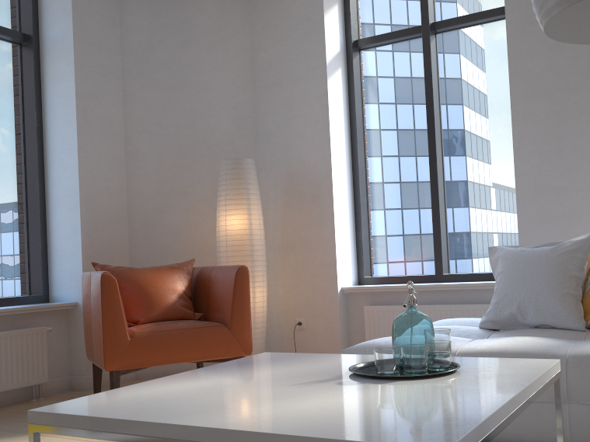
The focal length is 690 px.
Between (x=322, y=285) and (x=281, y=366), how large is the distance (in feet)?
9.19

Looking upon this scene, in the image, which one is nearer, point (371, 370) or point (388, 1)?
point (371, 370)

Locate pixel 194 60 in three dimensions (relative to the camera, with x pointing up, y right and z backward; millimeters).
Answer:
(1221, -765, -5320)

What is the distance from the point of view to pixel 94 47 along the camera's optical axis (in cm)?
496

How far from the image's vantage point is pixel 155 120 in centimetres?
521

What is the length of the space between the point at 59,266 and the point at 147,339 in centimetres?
136

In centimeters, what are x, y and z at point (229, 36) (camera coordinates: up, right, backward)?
(143, -51, -540)

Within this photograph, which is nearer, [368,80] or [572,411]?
[572,411]

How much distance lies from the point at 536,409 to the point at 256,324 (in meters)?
2.56

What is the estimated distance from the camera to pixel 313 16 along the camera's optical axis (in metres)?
5.16

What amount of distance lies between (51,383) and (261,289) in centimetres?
153

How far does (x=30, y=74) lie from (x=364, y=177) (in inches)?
100

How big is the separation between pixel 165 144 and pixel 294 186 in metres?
1.02

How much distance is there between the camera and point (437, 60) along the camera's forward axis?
5142mm

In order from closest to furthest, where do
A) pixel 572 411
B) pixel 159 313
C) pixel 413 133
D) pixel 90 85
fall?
pixel 572 411 → pixel 159 313 → pixel 90 85 → pixel 413 133

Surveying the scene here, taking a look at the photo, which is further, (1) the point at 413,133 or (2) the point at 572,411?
(1) the point at 413,133

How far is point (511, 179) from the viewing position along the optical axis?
190 inches

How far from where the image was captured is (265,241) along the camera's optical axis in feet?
17.4

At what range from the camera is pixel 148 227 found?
514cm

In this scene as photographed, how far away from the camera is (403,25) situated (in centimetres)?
529

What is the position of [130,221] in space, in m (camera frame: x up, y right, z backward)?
(0.00, -1.22, -5.11)

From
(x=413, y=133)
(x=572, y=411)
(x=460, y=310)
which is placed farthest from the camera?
(x=413, y=133)

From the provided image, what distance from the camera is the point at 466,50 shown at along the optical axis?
5.03m
